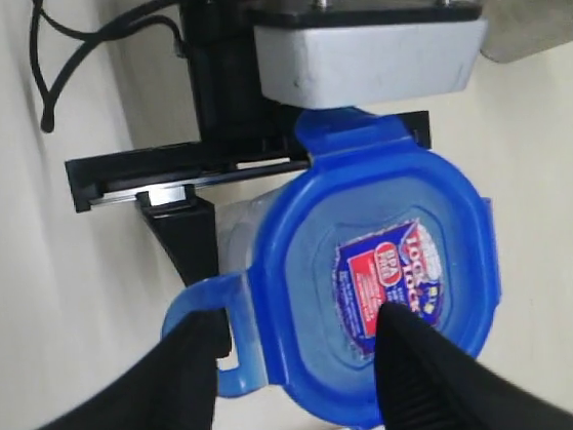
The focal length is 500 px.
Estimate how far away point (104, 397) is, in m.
0.077
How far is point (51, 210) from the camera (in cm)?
28.8
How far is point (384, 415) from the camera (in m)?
0.110
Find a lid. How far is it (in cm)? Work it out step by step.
Pixel: (382, 223)
Edge pixels: (324, 419), (421, 148)
Size in the image = sqrt((421 - 324)**2 + (419 - 148)**2) = 288 px
Actual size ~ 9.0 cm
Depth = focal length * actual size / size in the image = 500 * 9.0 / 288 = 15.6 cm
